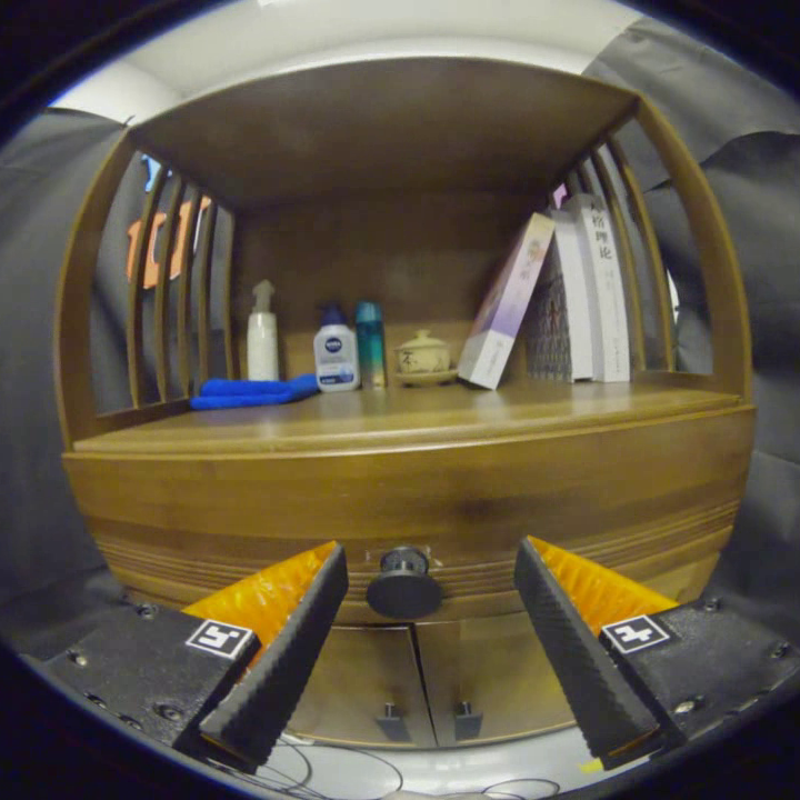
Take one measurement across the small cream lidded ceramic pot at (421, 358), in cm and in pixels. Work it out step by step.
Physical size: about 7.2 cm
Edges: (396, 363), (450, 352)
Size in the image = sqrt((450 - 396)^2 + (363 - 352)^2) = 55 px
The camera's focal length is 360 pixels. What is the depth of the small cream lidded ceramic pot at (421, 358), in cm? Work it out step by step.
Depth = focal length * physical size / size in the image = 360 * 7.2 / 55 = 47.1 cm
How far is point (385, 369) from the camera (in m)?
0.51
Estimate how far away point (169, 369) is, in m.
0.35
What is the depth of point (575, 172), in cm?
39.1
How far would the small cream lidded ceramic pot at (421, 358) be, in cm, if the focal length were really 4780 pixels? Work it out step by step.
Depth = focal length * physical size / size in the image = 4780 * 7.2 / 55 = 625.7 cm
